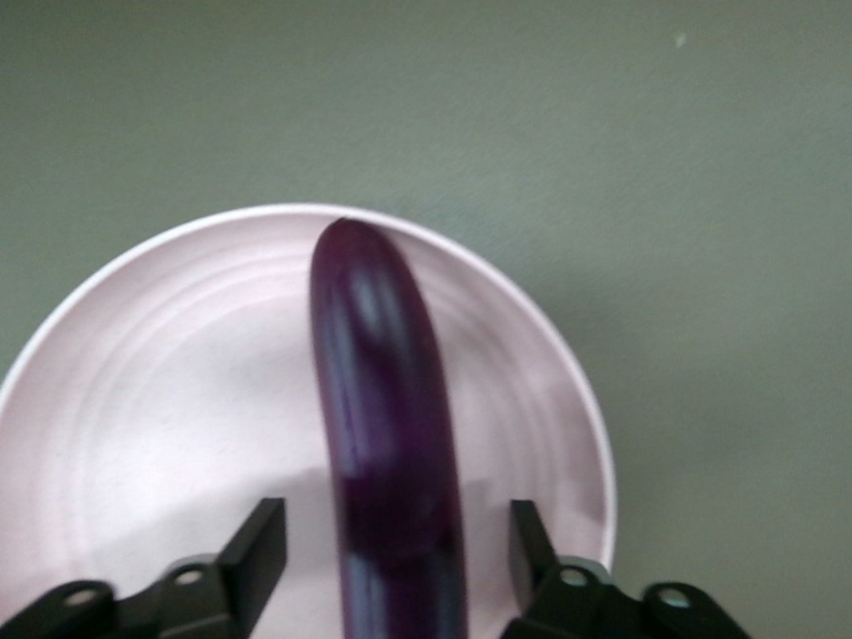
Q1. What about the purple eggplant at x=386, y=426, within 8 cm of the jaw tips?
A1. Yes

